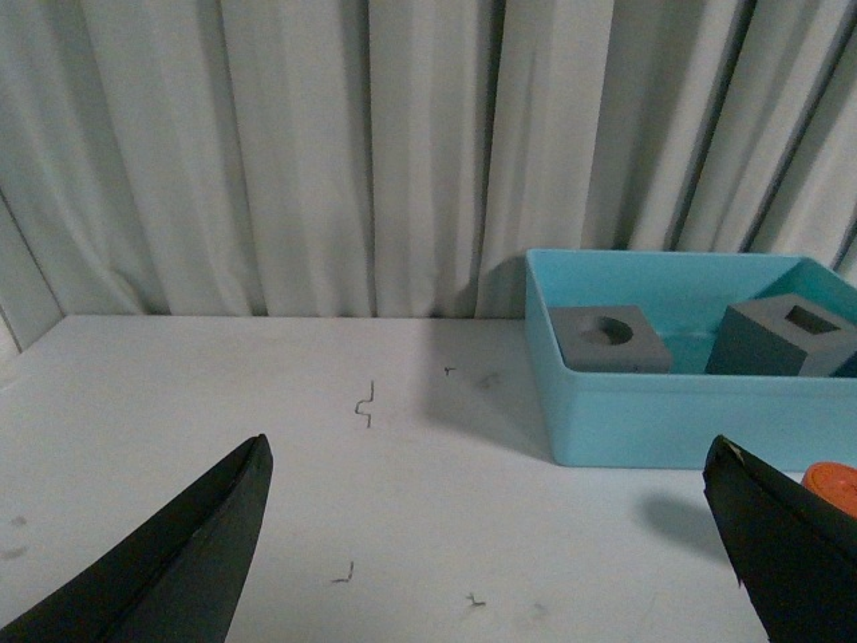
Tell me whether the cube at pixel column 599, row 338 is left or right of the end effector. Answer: Right
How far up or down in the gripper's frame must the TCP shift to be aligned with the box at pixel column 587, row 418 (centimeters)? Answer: Down: 19.9 cm
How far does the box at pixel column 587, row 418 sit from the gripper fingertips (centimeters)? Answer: 33.8 cm
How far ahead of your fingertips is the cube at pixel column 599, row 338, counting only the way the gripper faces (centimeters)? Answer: 34.1 cm
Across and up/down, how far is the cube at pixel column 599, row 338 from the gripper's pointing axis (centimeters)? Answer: Right: 14.8 cm / down: 18.2 cm
